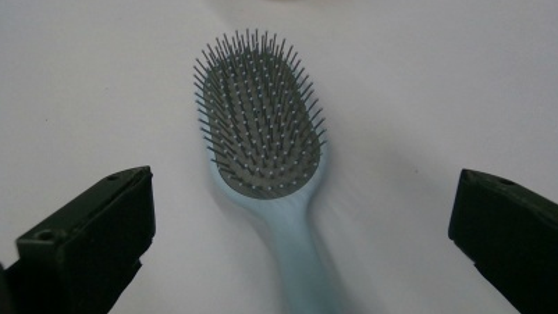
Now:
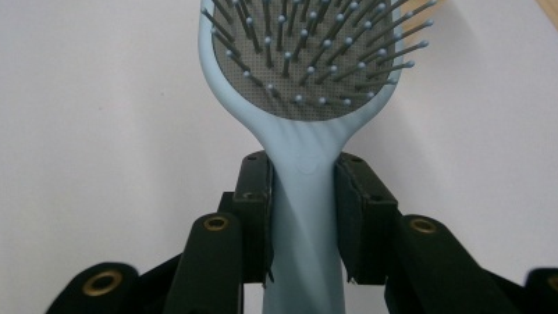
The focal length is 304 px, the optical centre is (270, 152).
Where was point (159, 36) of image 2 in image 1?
[91, 42]
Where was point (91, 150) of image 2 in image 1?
[45, 161]
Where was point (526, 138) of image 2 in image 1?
[481, 12]
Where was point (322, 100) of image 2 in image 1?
moved
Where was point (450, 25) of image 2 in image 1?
out of view
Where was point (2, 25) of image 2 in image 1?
out of view
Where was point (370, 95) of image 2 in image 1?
moved
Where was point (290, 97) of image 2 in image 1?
moved
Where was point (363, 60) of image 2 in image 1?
moved
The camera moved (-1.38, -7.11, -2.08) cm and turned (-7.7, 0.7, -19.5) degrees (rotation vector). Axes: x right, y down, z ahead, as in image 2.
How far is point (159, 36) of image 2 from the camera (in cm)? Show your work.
Same point in image 1: (91, 42)
Lens distortion: small
With the camera's turn undone = (91, 42) rotated by (7.7, -0.7, 19.5) degrees = (131, -67)
Shift in y = -67 − 36 = -103 px
Pixels from centre = -67 − 152 = -219 px
Depth = (focal length × move down − pixels from centre × move ahead) ÷ shift = (304 × (-7.11) − (-219) × (-2.08)) ÷ (-103) = (-2161.44 − 455.52) ÷ (-103) = -2616.96 ÷ (-103) = 25.4 cm
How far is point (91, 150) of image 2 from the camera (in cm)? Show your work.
Same point in image 1: (45, 161)
Lens distortion: small
With the camera's turn undone = (45, 161) rotated by (7.7, -0.7, 19.5) degrees = (51, 42)
Shift in y = 42 − 150 = -108 px
Pixels from centre = 42 − 152 = -110 px
Depth = (focal length × move down − pixels from centre × move ahead) ÷ shift = (304 × (-7.11) − (-110) × (-2.08)) ÷ (-108) = (-2161.44 − 228.8) ÷ (-108) = -2390.24 ÷ (-108) = 22.1 cm
